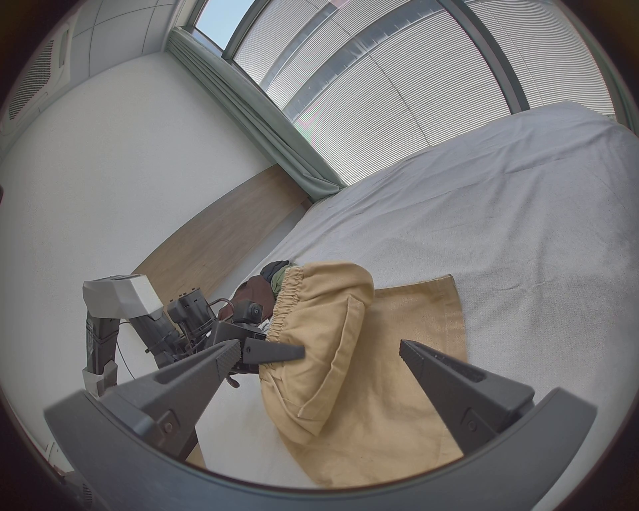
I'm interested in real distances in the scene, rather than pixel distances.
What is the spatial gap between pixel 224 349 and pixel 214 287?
964 millimetres

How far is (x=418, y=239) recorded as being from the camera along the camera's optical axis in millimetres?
313

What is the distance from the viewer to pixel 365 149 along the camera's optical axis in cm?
103.2

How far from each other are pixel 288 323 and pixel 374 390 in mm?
133

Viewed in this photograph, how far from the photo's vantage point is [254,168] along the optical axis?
1206 millimetres

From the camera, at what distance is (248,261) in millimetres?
1029

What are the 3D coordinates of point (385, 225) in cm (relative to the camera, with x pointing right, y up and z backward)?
(17.7, 8.3, -44.1)

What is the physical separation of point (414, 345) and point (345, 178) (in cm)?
133.1

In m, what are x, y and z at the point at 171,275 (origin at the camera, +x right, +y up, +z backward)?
(-0.775, -0.101, -0.733)

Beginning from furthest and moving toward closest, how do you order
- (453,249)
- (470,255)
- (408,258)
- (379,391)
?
1. (408,258)
2. (453,249)
3. (470,255)
4. (379,391)

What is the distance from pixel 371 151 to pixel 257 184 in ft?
2.75

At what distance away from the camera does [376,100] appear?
31.42 inches

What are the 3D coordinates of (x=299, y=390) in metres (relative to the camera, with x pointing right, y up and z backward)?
(-0.017, -0.114, -0.124)

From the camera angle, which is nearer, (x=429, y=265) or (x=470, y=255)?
(x=470, y=255)

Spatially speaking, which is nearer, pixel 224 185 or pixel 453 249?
pixel 453 249

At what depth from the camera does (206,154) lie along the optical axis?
0.98 metres

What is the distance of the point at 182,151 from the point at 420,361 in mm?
1475

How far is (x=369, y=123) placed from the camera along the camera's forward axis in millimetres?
911

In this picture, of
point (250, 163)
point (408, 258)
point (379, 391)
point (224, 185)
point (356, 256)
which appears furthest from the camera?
point (250, 163)

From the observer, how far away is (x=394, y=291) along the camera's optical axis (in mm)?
242

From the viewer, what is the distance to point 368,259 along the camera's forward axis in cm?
37.6

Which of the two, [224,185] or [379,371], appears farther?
[224,185]

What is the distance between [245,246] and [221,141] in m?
0.86
